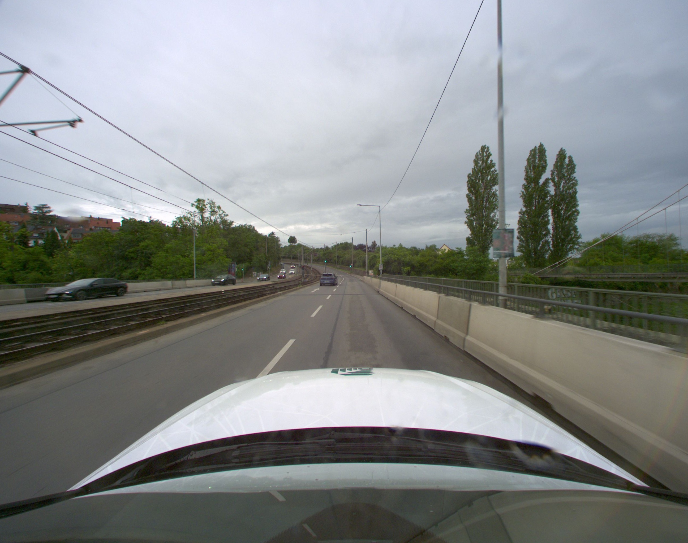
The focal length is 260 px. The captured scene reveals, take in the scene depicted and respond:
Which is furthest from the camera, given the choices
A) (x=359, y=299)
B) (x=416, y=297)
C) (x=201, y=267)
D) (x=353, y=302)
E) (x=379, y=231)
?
(x=201, y=267)

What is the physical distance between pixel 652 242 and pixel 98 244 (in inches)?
4065

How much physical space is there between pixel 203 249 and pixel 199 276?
5.45 m

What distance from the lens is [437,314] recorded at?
669 cm

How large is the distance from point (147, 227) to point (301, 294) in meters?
53.3

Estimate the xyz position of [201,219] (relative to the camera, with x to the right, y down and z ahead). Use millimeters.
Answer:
(-26009, -8823, 45506)

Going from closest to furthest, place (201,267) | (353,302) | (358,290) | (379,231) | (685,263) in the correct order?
(353,302) < (358,290) < (379,231) < (201,267) < (685,263)

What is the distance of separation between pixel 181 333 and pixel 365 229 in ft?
183

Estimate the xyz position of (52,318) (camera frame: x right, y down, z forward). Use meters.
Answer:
(-10.09, 1.63, 8.76)

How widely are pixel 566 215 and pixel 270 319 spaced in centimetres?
6223

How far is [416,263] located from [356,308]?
3766cm

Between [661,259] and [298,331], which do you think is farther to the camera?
[661,259]

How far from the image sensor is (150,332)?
20.2 ft

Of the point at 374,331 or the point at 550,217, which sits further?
the point at 550,217

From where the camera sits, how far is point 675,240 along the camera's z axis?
161 ft

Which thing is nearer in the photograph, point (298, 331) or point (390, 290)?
point (298, 331)

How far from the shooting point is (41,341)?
627 centimetres

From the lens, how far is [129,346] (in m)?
5.39

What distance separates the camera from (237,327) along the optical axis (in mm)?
7183

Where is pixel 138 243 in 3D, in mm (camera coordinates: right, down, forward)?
(-37985, -4721, 46541)

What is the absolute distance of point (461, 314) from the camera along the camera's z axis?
5298 millimetres

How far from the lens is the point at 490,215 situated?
5075 centimetres

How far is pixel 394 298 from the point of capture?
1246cm
